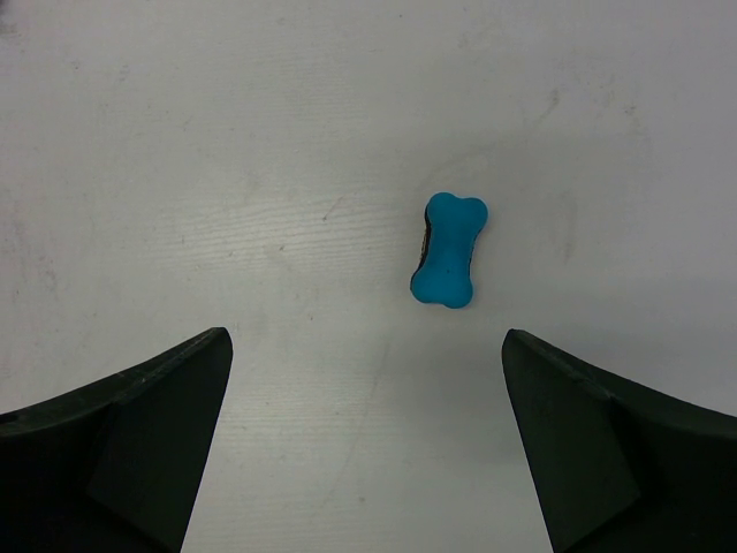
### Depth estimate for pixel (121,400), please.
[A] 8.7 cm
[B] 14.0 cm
A

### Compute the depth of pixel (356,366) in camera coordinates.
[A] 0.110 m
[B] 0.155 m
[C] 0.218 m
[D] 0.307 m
D

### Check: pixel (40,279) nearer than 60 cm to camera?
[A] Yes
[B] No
A

